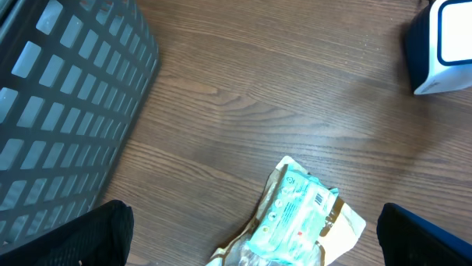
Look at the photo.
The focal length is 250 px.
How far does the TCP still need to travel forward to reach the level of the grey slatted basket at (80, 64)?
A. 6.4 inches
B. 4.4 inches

A

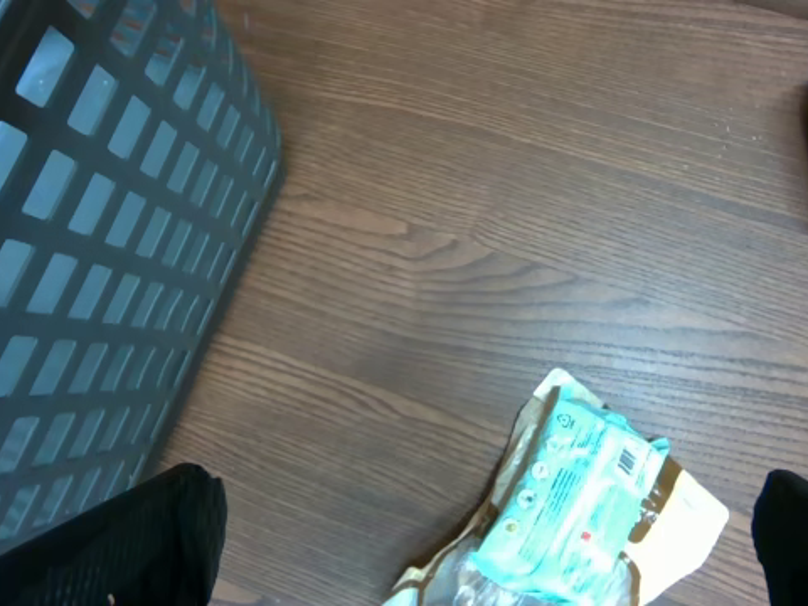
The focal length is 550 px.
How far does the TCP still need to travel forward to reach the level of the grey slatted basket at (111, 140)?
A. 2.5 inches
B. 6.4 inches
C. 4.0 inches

B

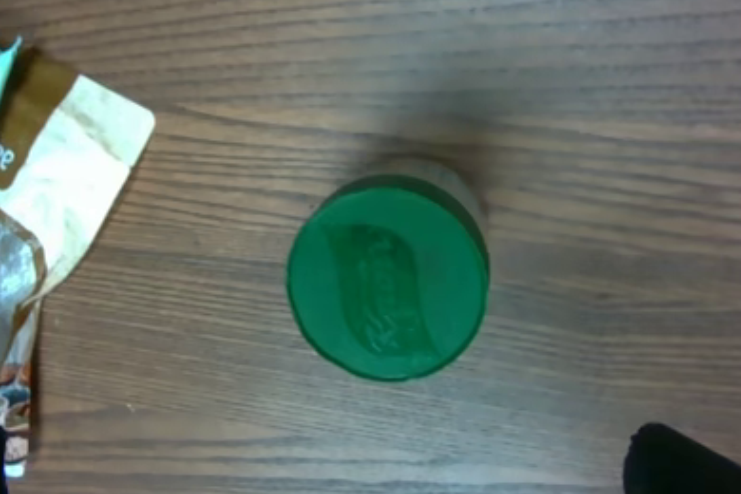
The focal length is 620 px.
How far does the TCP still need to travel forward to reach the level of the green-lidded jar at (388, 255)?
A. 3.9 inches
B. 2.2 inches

A

